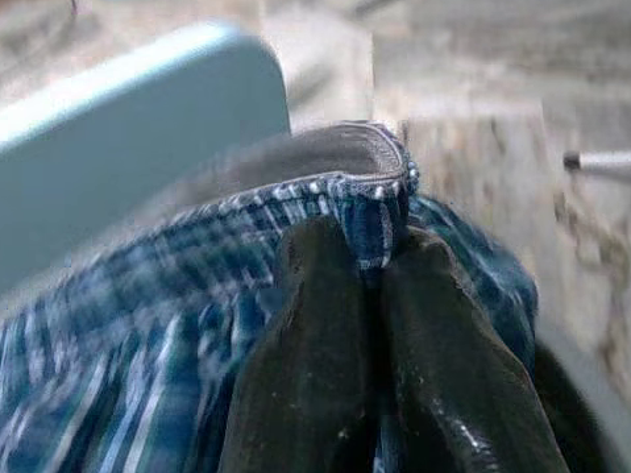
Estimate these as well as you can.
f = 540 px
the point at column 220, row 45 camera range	0.303 metres
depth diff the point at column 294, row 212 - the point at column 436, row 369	0.047 metres
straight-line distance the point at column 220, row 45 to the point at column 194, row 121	0.047 metres
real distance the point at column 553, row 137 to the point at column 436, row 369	1.103 metres
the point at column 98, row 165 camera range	0.297 metres
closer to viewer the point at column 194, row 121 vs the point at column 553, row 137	the point at column 194, row 121
